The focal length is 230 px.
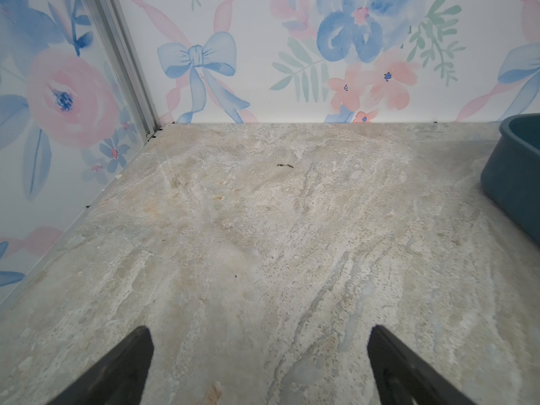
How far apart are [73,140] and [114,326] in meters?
0.265

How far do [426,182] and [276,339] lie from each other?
0.250 metres

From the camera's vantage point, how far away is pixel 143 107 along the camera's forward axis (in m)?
0.430

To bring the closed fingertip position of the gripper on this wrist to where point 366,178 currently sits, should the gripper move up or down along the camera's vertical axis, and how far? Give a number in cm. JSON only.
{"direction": "up", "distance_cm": 8.0}

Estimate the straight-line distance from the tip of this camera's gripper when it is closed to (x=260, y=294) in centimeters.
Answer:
9.8

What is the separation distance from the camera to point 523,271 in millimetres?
199

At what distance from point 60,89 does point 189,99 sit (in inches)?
7.80

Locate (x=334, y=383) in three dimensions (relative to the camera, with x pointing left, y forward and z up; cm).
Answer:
(-4.2, 14.6, -11.0)

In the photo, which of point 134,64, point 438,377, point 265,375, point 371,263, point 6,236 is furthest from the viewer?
point 134,64

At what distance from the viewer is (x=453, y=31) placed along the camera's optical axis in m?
0.356

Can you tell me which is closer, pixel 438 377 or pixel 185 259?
pixel 438 377

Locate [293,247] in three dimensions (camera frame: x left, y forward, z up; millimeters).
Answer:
(-23, 224, -42)

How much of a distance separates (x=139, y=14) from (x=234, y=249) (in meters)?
0.403

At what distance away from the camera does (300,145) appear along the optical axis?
0.360 m

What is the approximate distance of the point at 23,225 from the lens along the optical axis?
0.247m

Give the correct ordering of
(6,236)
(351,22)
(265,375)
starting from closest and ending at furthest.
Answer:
(265,375) → (6,236) → (351,22)

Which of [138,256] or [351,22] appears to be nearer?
[138,256]

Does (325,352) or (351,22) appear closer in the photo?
(325,352)

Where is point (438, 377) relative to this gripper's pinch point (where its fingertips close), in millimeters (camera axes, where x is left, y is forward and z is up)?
(-53, -27, 4)

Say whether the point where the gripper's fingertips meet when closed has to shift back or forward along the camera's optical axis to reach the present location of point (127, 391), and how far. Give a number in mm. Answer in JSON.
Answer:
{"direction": "back", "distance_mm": 18}

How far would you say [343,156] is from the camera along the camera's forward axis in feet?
1.093

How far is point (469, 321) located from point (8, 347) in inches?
13.83

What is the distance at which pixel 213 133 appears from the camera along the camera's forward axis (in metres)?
0.401

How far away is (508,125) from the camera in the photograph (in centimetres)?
23.8

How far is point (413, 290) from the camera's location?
7.48 inches

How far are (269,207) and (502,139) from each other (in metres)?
0.243

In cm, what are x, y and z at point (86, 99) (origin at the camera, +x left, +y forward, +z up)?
(27.2, 32.9, 14.3)
